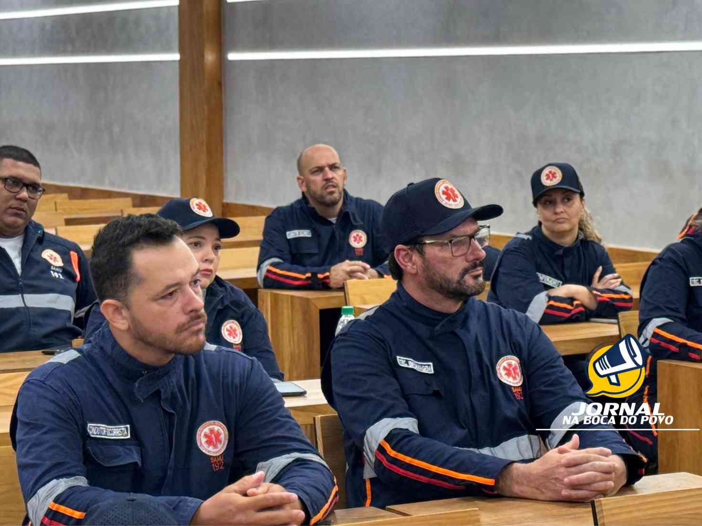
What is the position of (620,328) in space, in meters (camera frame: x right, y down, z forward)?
(1.01, 0.25, 4.26)

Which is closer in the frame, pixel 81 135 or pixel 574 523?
pixel 574 523

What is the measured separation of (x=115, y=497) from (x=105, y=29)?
10241 mm

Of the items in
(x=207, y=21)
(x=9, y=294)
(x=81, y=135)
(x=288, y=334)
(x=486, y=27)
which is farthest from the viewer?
(x=81, y=135)

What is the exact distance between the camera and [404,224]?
109 inches

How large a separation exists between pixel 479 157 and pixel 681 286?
3916 millimetres

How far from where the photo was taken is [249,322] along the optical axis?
3596 mm

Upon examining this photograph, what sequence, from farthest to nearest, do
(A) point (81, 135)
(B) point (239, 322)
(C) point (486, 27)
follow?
(A) point (81, 135)
(C) point (486, 27)
(B) point (239, 322)

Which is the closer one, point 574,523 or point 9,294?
point 574,523

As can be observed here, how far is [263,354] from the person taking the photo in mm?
3564

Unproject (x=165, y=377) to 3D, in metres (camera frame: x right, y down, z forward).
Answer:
(-0.36, 0.22, 2.20)

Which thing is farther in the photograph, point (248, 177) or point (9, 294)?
point (248, 177)

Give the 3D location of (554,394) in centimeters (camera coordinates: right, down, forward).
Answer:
(48, 31, 268)

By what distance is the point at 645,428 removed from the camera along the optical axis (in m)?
3.88

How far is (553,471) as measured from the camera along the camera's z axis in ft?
7.62

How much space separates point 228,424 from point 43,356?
192 cm

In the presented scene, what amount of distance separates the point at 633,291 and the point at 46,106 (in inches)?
356

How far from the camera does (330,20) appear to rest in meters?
9.06

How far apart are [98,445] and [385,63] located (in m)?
6.72

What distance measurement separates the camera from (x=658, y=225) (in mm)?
6528

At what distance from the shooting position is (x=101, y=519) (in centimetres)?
197

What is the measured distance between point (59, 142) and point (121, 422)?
11137mm

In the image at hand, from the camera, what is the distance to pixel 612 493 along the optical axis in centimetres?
237
